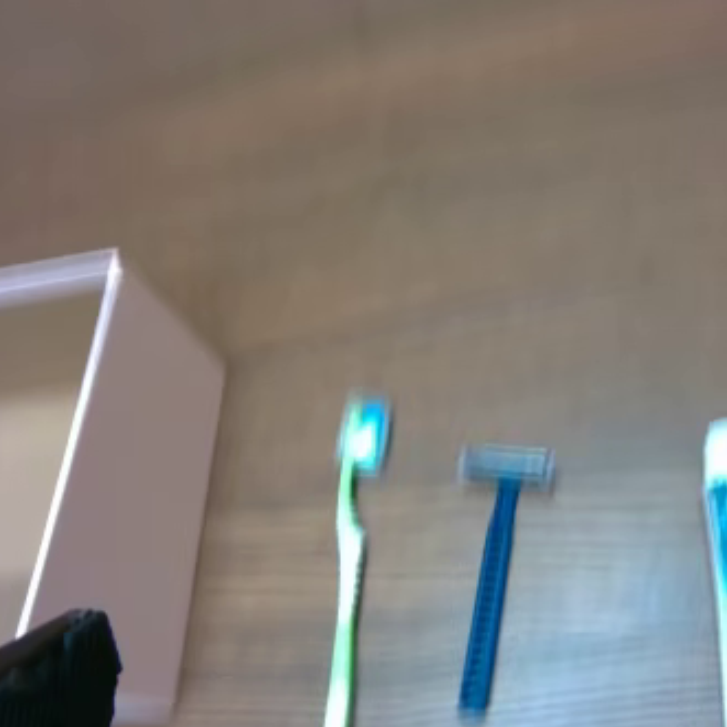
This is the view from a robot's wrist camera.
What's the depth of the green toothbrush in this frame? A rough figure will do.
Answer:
I'd estimate 37 centimetres.
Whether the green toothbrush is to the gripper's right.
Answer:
no
